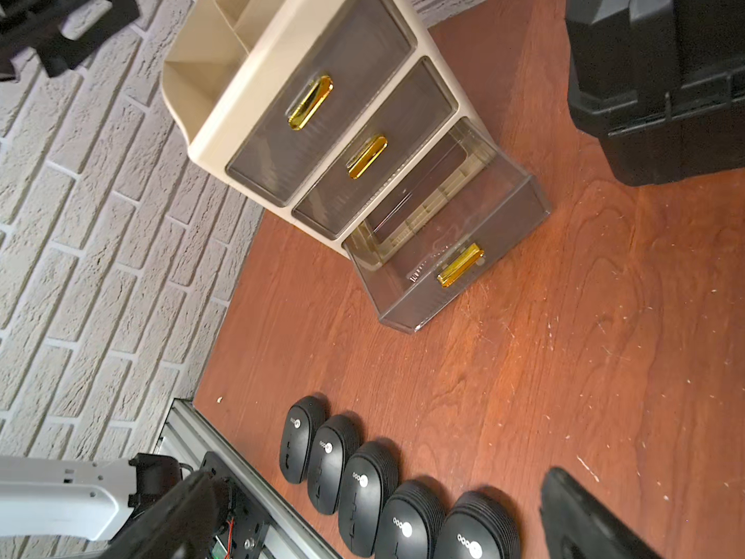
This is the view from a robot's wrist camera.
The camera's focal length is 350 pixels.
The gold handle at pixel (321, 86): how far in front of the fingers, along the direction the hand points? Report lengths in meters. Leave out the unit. 0.275
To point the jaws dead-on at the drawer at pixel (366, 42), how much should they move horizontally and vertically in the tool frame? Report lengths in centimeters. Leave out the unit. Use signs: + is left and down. (1.5, -12.9)
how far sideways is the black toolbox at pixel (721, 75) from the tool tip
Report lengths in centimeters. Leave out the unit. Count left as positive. -17.6
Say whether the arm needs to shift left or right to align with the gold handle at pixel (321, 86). left
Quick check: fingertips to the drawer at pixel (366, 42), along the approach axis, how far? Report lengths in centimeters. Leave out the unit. 28.2
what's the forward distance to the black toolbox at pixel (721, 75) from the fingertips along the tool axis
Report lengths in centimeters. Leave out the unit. 15.0
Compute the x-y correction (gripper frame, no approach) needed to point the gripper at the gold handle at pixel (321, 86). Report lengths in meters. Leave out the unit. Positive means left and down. (0.054, -0.100)
